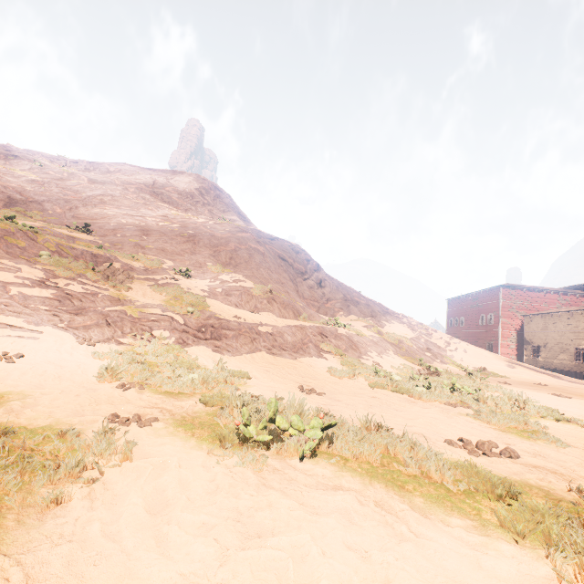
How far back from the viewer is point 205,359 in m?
7.82

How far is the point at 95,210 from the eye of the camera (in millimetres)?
20172

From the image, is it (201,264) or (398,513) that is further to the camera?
(201,264)

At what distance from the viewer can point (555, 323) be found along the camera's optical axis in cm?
3278

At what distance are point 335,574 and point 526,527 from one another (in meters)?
1.64

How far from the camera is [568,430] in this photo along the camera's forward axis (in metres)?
5.82

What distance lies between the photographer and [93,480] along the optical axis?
2143 millimetres

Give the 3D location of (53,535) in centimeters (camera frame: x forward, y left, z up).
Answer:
(161, 132, -134)

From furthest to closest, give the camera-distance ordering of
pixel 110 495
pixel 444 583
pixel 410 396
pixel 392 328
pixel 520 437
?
pixel 392 328
pixel 410 396
pixel 520 437
pixel 110 495
pixel 444 583

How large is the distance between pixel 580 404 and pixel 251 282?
1436cm

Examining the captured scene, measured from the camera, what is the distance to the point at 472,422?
219 inches

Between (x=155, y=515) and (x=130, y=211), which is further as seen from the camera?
(x=130, y=211)

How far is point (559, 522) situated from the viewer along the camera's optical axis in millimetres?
2156

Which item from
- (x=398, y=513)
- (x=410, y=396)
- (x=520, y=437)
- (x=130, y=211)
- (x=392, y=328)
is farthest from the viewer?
(x=392, y=328)

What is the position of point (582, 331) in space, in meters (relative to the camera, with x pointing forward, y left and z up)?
(29.36, -29.22, -3.99)

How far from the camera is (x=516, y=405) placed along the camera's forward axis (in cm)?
742

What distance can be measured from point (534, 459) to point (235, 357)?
679 cm

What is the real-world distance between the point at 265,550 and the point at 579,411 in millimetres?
11071

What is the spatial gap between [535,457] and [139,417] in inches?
205

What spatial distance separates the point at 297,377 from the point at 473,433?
417 cm

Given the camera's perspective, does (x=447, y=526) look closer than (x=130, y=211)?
Yes

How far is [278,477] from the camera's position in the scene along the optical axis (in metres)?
2.56

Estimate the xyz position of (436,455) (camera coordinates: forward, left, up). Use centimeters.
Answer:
(323, -160, -181)
